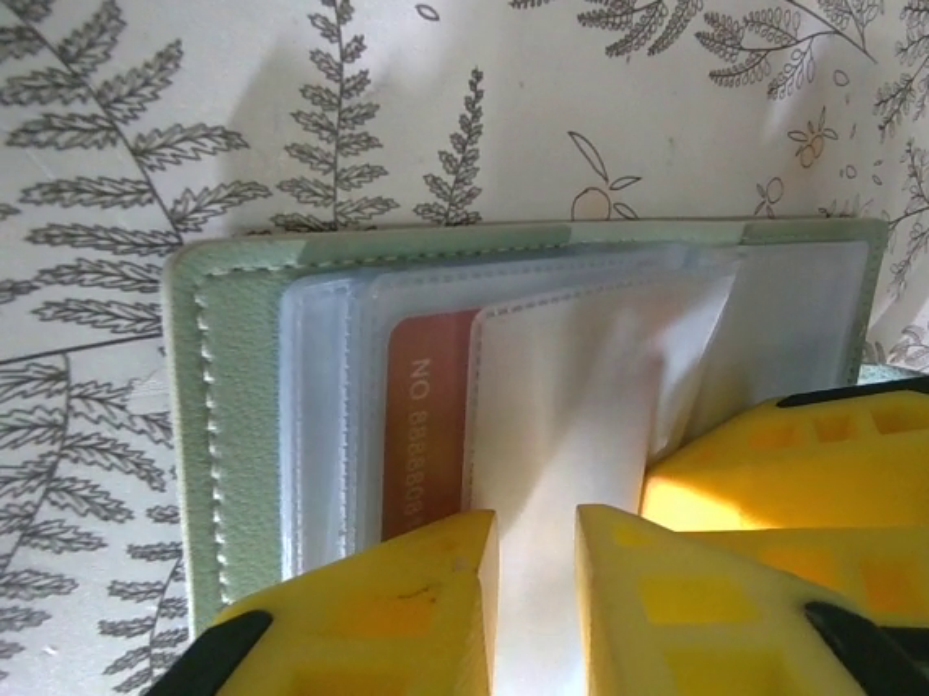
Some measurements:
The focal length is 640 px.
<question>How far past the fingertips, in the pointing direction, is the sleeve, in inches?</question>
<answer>The gripper's remaining advance to be level with the sleeve is 0.6 inches.</answer>
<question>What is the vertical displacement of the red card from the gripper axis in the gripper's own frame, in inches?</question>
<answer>The up/down offset of the red card from the tool axis, in the tool frame, is 0.8 inches up.</answer>
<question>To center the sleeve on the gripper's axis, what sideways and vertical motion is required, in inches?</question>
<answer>Lining up the fingers on the sleeve means moving them 0.2 inches right and 0.5 inches up.</answer>
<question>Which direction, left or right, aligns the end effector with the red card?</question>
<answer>In the photo, the red card is found to the left of the gripper.</answer>
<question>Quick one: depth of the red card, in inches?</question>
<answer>From where the picture was taken, the red card is about 3.3 inches away.</answer>
